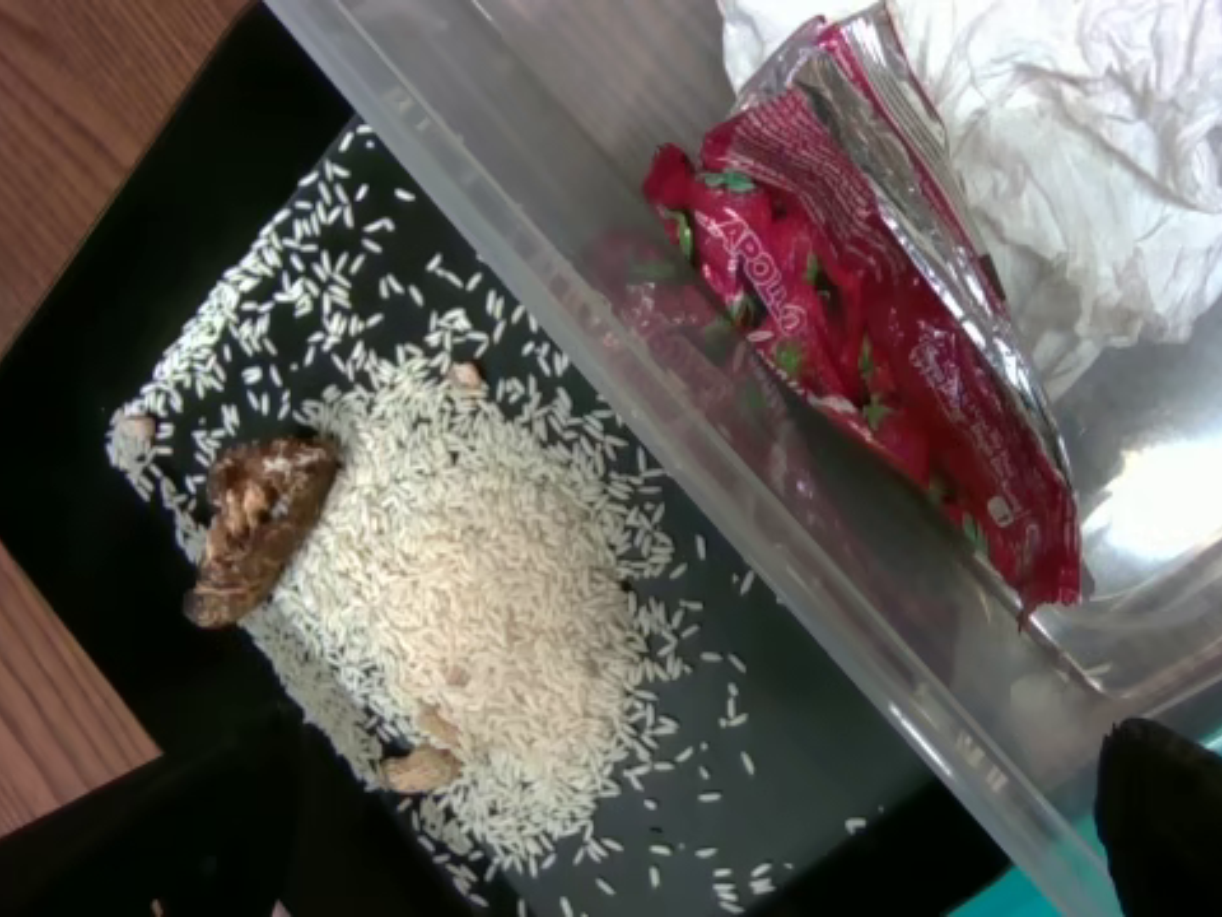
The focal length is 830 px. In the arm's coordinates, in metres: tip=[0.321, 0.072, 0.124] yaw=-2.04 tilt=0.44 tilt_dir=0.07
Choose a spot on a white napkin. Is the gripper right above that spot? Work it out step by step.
White napkin: at (1144, 118)
Going straight down, the gripper lands at: (818, 553)
Gap right in the picture ≈ 0.065 m
Gap up in the picture ≈ 0.096 m
Picture right, in the arm's axes = (cos(yaw), sin(yaw)) = (cos(-2.04), sin(-2.04)) = (-0.452, -0.892)
Picture up, in the arm's axes = (-sin(yaw), cos(yaw)) = (0.892, -0.452)
Move = gap right × picture right + gap up × picture up = 0.065 × (-0.452, -0.892) + 0.096 × (0.892, -0.452) = (0.056, -0.101) m
Target = tip + move = (0.321, 0.072) + (0.056, -0.101) = (0.377, -0.029) m
Length of the move = √(0.056² + (-0.101)²) = 0.115 m
Lined up (within 0.02 m)? 0.115 ≥ 0.02, so no
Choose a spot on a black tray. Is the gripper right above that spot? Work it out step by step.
Black tray: at (260, 115)
Going straight down, the gripper lands at: (818, 553)
Gap right in the picture ≈ -0.151 m
Gap up in the picture ≈ 0.115 m
Picture right, in the arm's axes = (cos(yaw), sin(yaw)) = (cos(-2.04), sin(-2.04)) = (-0.452, -0.892)
Picture up, in the arm's axes = (-sin(yaw), cos(yaw)) = (0.892, -0.452)
Move = gap right × picture right + gap up × picture up = -0.151 × (-0.452, -0.892) + 0.115 × (0.892, -0.452) = (0.171, 0.083) m
Target = tip + move = (0.321, 0.072) + (0.171, 0.083) = (0.492, 0.155) m
Length of the move = √(0.171² + 0.083²) = 0.190 m
Lined up (within 0.02 m)? 0.190 ≥ 0.02, so no
